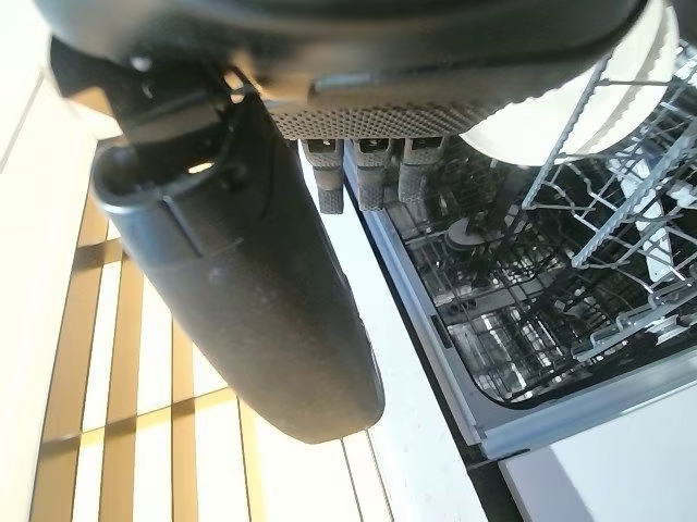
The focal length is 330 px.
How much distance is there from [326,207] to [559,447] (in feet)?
0.807

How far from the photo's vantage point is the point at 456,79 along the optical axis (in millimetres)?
52

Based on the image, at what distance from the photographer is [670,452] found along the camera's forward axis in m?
0.237

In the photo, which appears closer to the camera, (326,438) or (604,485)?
(326,438)

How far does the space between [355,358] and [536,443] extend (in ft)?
0.853

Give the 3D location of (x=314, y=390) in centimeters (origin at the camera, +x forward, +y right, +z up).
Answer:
(7.5, -0.8, -2.7)

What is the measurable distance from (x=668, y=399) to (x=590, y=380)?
0.177 ft

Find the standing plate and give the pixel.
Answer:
[611, 98]

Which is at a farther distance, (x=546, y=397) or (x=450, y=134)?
(x=546, y=397)

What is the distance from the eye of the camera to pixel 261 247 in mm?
55

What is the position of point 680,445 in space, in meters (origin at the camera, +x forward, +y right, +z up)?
(0.240, 0.247, -0.128)

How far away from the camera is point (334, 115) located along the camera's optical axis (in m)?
0.069

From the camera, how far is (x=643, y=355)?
12.54 inches

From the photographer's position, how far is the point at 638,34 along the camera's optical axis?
0.262 m

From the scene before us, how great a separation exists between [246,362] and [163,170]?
0.124ft

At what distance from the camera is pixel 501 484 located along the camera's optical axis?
23.5 cm

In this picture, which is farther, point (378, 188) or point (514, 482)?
point (514, 482)

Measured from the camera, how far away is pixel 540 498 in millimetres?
219
